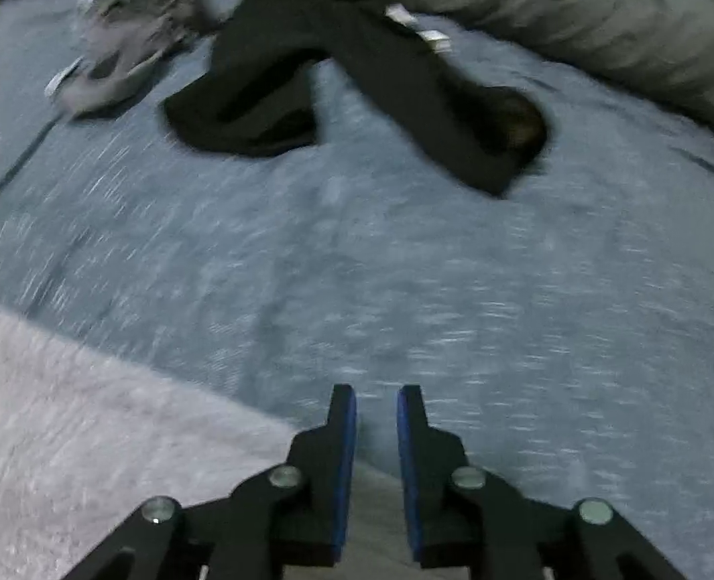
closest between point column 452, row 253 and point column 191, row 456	point column 191, row 456
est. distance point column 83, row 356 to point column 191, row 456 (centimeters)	5.6
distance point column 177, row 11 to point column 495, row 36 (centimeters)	40.4
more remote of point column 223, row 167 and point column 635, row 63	point column 635, row 63
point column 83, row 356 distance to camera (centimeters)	12.4
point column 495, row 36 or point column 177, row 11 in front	point column 177, row 11
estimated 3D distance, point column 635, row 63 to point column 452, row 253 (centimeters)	51.3
